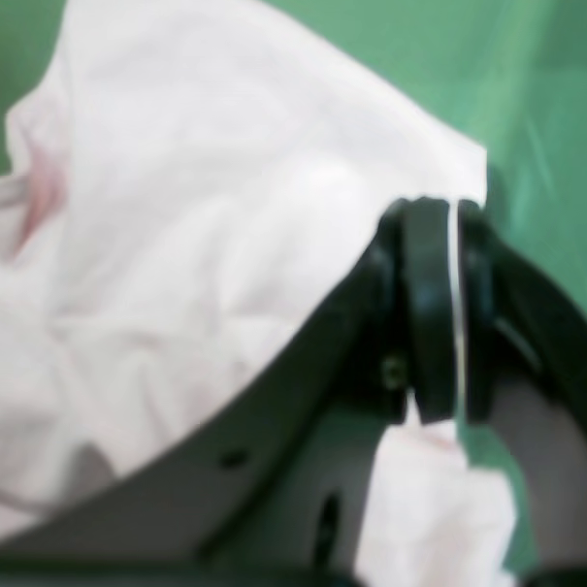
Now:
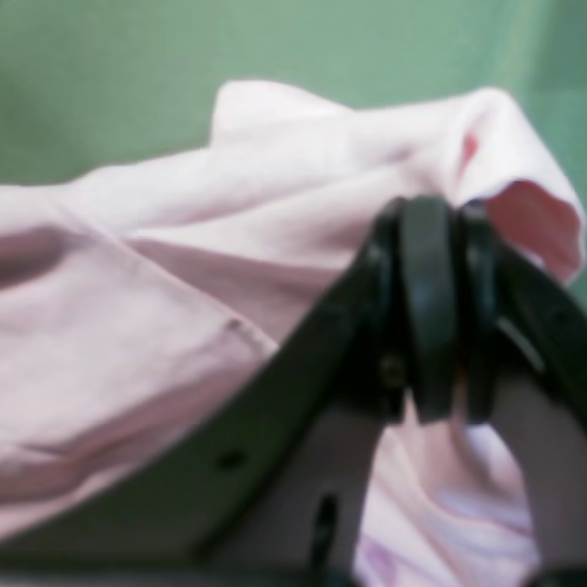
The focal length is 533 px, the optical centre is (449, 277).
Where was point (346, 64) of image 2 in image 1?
[340, 28]
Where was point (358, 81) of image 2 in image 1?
[351, 49]
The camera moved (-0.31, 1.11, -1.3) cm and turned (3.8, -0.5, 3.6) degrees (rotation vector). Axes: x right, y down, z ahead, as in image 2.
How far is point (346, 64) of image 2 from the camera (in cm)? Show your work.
In image 1: (340, 28)
Lens distortion: small
Without the rotation = (340, 28) rotated by (-3.8, 0.5, -3.6) degrees = (334, 77)
Shift in y = 77 - 64 = 13 px
Pixels from centre = 77 - 277 = -200 px
Depth = (focal length * move down - pixels from centre * move ahead) / shift = (533 * 1.11 - (-200) * (-1.3)) / 13 = (591.63 - 260) / 13 = 331.63 / 13 = 25.5 cm
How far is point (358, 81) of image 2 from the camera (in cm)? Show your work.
In image 1: (351, 49)
Lens distortion: small
Without the rotation = (351, 49) rotated by (-3.8, 0.5, -3.6) degrees = (346, 96)
Shift in y = 96 - 81 = 15 px
Pixels from centre = 96 - 277 = -181 px
Depth = (focal length * move down - pixels from centre * move ahead) / shift = (533 * 1.11 - (-181) * (-1.3)) / 15 = (591.63 - 235.3) / 15 = 356.33 / 15 = 23.8 cm
